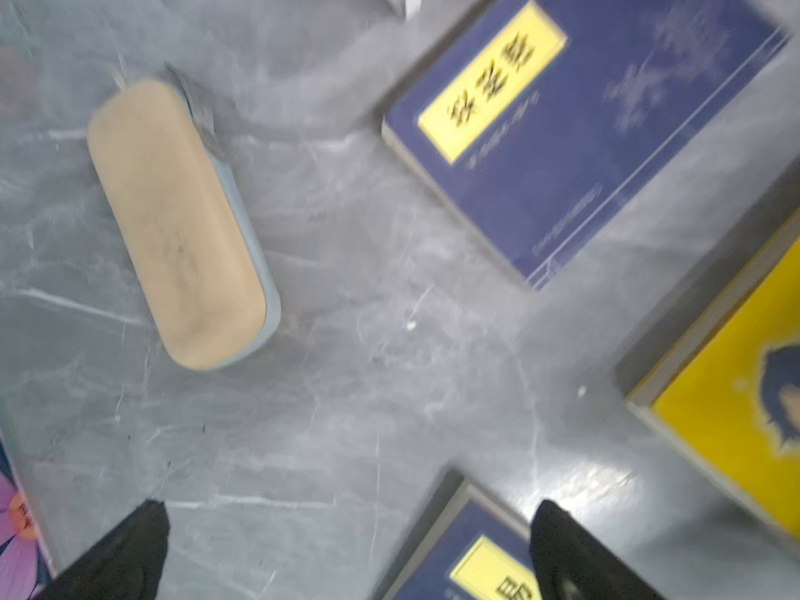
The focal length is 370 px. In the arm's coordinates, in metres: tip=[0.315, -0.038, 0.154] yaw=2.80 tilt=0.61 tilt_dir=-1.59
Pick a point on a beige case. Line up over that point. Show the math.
Beige case: pixel (180, 222)
Going straight down, the gripper lands at: (396, 424)
Offset right in the image ~ -0.119 m
Offset up in the image ~ 0.115 m
Image right, in the arm's axes = (cos(yaw), sin(yaw)) = (cos(2.80), sin(2.80)) = (-0.942, 0.335)
Image up, in the arm's axes = (-sin(yaw), cos(yaw)) = (-0.335, -0.942)
Move = offset right * image right + offset up * image up = -0.119 * (-0.942, 0.335) + 0.115 * (-0.335, -0.942) = (0.074, -0.148) m
New position = tip + move = (0.315, -0.038) + (0.074, -0.148) = (0.389, -0.186) m
Distance to move = sqrt(0.074**2 + (-0.148)**2) = 0.165 m
Lined up before the move (within 0.02 m)? 0.165 >= 0.02, so no
